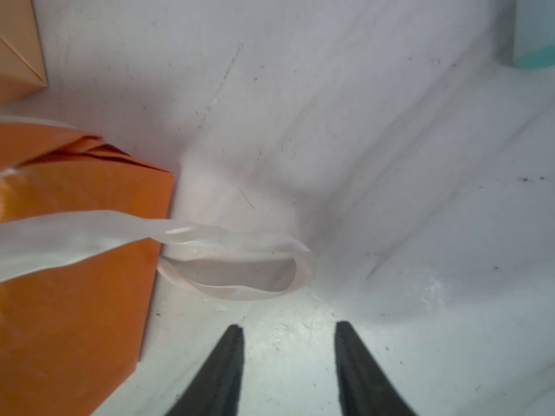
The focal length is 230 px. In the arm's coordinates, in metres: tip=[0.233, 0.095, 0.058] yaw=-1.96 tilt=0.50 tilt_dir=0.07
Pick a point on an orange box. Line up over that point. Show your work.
Orange box: at (52, 328)
Where the gripper would land: (307, 292)
Offset right in the image ≈ -0.103 m
Offset up in the image ≈ -0.002 m
Image right, in the arm's axes = (cos(yaw), sin(yaw)) = (cos(-1.96), sin(-1.96)) = (-0.379, -0.925)
Image up, in the arm's axes = (-sin(yaw), cos(yaw)) = (0.925, -0.379)
Move = offset right × image right + offset up × image up = -0.103 × (-0.379, -0.925) + (-0.002) × (0.925, -0.379) = (0.037, 0.096) m
Target = tip + move = (0.233, 0.095) + (0.037, 0.096) = (0.270, 0.191) m
Length of the move = √(0.037² + 0.096²) = 0.103 m
Lined up before the move (within 0.02 m)? 0.103 ≥ 0.02, so no
